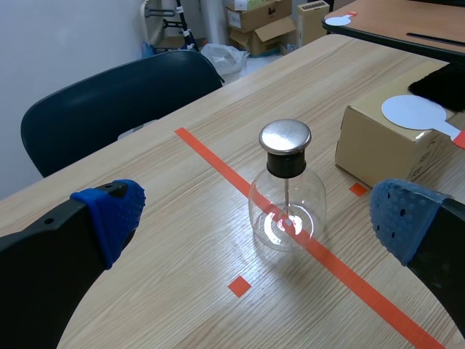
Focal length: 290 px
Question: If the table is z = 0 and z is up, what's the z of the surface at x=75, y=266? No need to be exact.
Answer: Relative to the table, the height of the surface at x=75, y=266 is 260 millimeters.

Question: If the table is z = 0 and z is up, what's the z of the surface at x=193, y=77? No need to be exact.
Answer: Measured up from the table, the surface at x=193, y=77 is at 18 millimeters.

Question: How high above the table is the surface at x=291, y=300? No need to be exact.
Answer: Relative to the table, the height of the surface at x=291, y=300 is 0 millimeters.

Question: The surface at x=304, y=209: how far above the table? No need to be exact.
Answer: Relative to the table, the height of the surface at x=304, y=209 is 67 millimeters.

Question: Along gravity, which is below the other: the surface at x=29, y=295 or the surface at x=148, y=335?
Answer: The one that's lower is the surface at x=148, y=335.

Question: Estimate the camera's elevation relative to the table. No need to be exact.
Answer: The lens's height over the table is 329 millimeters.

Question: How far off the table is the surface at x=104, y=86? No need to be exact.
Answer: Measured up from the table, the surface at x=104, y=86 is at 63 millimeters.

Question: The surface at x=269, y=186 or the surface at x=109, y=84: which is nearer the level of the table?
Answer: Of the surface at x=269, y=186 and the surface at x=109, y=84, the surface at x=109, y=84 is lower.

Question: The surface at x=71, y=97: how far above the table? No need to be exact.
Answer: The surface at x=71, y=97 is 68 millimeters above the table.

